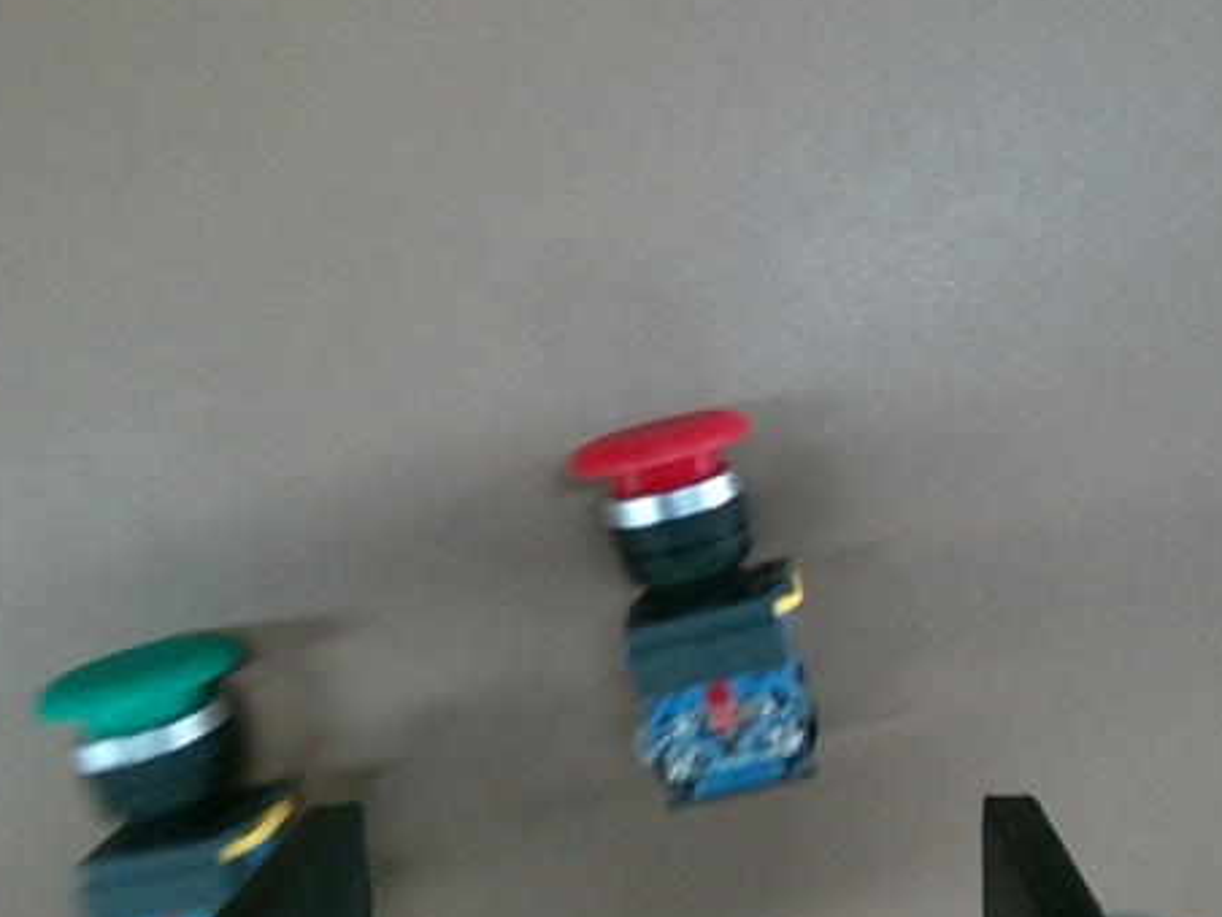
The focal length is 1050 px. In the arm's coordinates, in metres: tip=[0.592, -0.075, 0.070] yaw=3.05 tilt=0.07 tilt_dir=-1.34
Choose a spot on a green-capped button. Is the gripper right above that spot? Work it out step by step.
Green-capped button: at (147, 688)
Where the gripper would land: (697, 705)
Error right in the picture ≈ -0.118 m
Error up in the picture ≈ 0.004 m
Picture right, in the arm's axes = (cos(yaw), sin(yaw)) = (cos(3.05), sin(3.05)) = (-0.996, 0.091)
Picture up, in the arm's axes = (-sin(yaw), cos(yaw)) = (-0.091, -0.996)
Move = error right × picture right + error up × picture up = -0.118 × (-0.996, 0.091) + 0.004 × (-0.091, -0.996) = (0.117, -0.015) m
Goal = tip + move = (0.592, -0.075) + (0.117, -0.015) = (0.709, -0.090) m
Length of the move = √(0.117² + (-0.015)²) = 0.118 m
Lined up (within 0.02 m)? 0.118 ≥ 0.02, so no
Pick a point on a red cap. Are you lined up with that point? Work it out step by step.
Red cap: at (658, 458)
Where the gripper would land: (697, 705)
Error right in the picture ≈ -0.008 m
Error up in the picture ≈ 0.053 m
Picture right, in the arm's axes = (cos(yaw), sin(yaw)) = (cos(3.05), sin(3.05)) = (-0.996, 0.091)
Picture up, in the arm's axes = (-sin(yaw), cos(yaw)) = (-0.091, -0.996)
Move = error right × picture right + error up × picture up = -0.008 × (-0.996, 0.091) + 0.053 × (-0.091, -0.996) = (0.003, -0.054) m
Goal = tip + move = (0.592, -0.075) + (0.003, -0.054) = (0.595, -0.129) m
Length of the move = √(0.003² + (-0.054)²) = 0.054 m
Lined up (within 0.02 m)? 0.054 ≥ 0.02, so no
